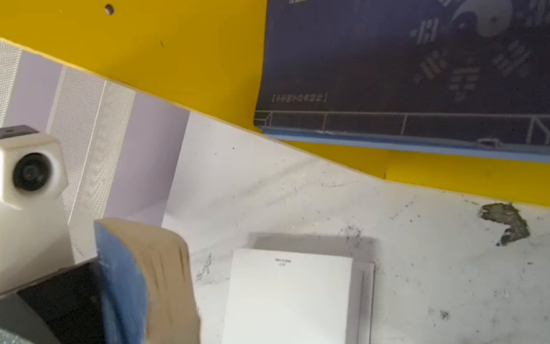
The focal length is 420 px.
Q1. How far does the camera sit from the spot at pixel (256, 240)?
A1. Roughly 52 cm from the viewpoint.

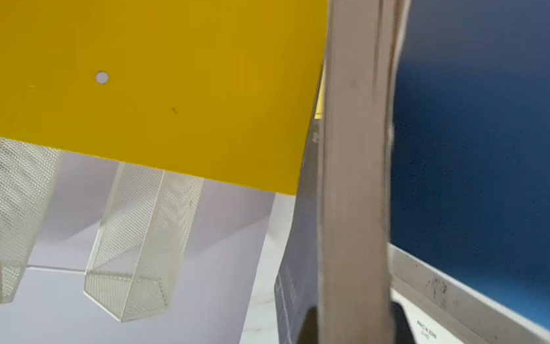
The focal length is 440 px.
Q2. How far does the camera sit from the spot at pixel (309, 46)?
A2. Roughly 27 cm from the viewpoint.

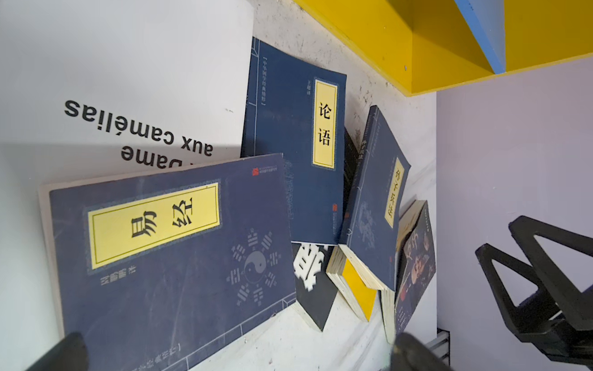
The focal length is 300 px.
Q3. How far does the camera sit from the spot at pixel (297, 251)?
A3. Roughly 33 cm from the viewpoint.

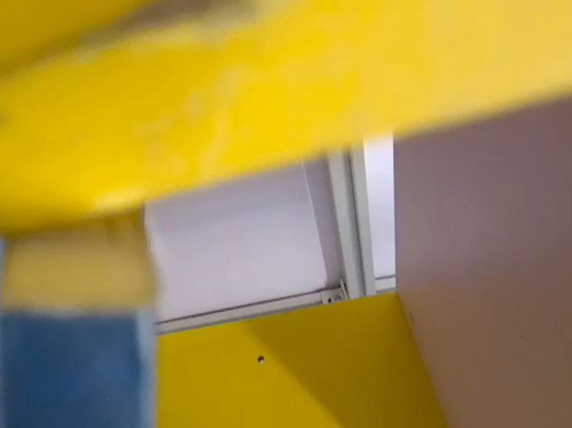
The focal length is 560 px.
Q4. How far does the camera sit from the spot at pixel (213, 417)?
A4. Roughly 51 cm from the viewpoint.

